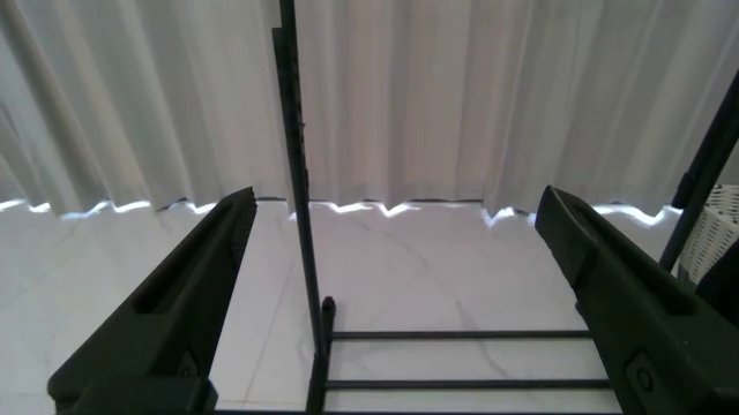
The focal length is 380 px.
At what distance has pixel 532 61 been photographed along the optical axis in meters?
1.096

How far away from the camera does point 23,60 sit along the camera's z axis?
3.750 ft

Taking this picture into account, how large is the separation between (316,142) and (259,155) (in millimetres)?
213

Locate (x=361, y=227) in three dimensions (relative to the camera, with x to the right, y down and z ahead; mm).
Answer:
(-14, 66, 1371)

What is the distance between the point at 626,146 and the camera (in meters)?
1.238

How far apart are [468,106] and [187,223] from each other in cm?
105.2

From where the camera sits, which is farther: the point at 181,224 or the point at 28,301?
the point at 181,224

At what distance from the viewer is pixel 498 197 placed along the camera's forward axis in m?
1.358

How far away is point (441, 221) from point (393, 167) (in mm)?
274

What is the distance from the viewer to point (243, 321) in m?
1.026

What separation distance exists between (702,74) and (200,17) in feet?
4.710

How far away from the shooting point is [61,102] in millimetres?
1234

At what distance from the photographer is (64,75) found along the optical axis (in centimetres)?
113.8

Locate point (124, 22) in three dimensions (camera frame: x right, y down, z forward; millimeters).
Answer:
(-704, -547, 1091)

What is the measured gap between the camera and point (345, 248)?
1.278 meters

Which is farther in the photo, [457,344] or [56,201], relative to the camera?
[56,201]

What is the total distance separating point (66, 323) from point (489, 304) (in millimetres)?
1161

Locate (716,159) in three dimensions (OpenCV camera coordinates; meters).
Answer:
(0.590, -0.084, 0.628)

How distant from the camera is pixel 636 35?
3.402 ft

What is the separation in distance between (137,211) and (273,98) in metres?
0.708
